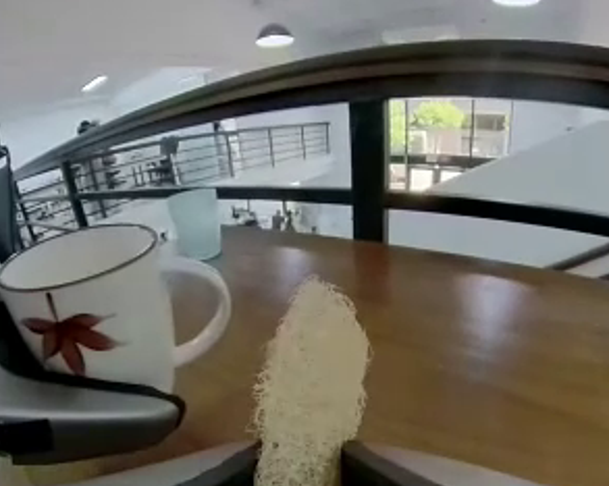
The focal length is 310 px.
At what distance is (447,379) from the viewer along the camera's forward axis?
0.21 meters

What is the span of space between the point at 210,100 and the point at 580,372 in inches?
28.62

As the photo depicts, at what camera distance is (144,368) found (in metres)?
0.12

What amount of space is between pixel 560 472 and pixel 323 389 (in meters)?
0.17

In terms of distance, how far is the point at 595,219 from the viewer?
348mm

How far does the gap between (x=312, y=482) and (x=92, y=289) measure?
0.328 feet

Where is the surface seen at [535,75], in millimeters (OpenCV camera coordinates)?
(292, -225, 333)

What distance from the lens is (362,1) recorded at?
4157 millimetres

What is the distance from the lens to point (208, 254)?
0.48 m

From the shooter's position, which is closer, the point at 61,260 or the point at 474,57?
the point at 61,260

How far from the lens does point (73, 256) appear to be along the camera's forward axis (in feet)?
0.49

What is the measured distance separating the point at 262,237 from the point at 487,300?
14.74 inches

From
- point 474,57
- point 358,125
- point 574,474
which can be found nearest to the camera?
point 574,474

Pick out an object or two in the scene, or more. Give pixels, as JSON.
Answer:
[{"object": "dark railing", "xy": [593, 75]}]

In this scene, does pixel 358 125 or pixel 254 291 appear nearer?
pixel 254 291

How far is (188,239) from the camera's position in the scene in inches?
18.40

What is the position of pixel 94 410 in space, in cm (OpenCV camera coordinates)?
(-8.0, 6.1, 9.6)

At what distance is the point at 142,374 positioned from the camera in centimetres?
11.9
